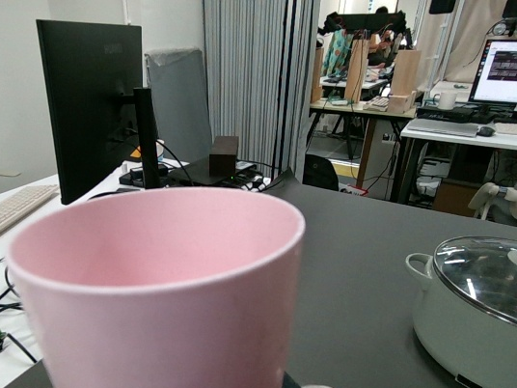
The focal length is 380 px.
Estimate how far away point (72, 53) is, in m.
0.673
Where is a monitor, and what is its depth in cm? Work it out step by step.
Pixel: (93, 115)
Edges: (89, 23), (89, 190)
Size in pixels = 190 − 23 = 167 px
Actual size ≈ 33.0 cm
Depth = focal length × actual size ÷ size in pixels = 380 × 33.0 ÷ 167 = 75.1 cm
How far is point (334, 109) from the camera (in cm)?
245.7
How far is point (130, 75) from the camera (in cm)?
96.0
